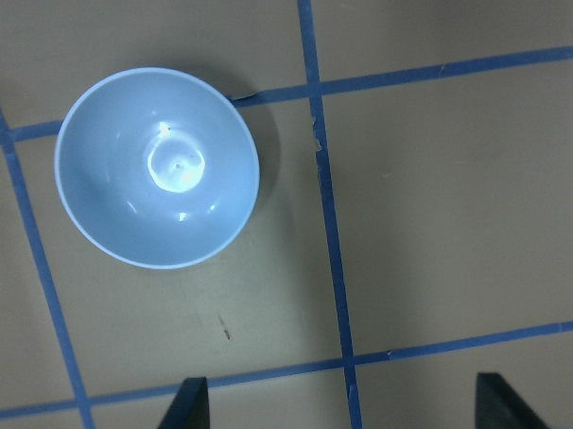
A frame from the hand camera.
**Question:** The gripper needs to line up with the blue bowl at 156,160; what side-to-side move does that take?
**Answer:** 0.131 metres to the left

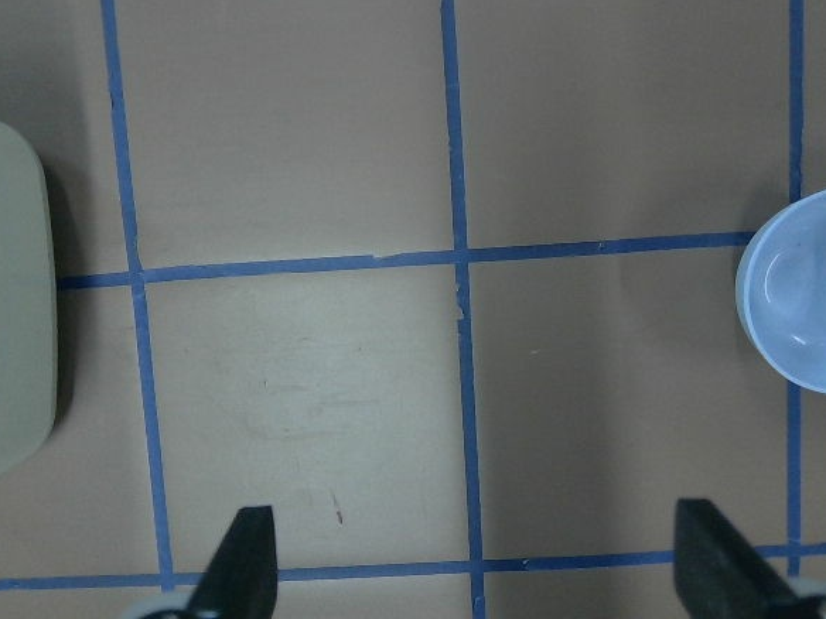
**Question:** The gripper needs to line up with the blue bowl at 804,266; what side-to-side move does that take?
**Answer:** 0.261 metres to the right

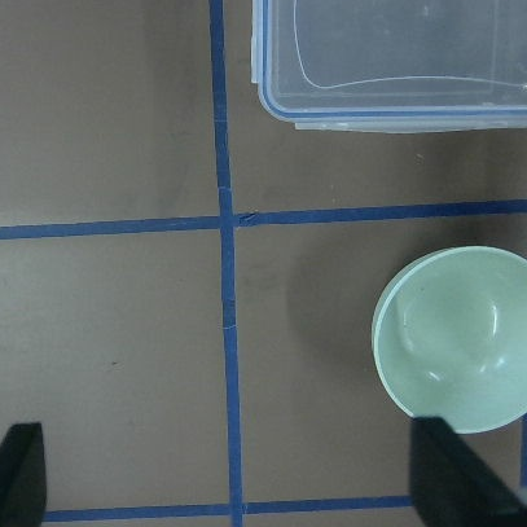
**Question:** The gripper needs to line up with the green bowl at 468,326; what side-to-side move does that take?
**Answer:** 0.212 metres to the right

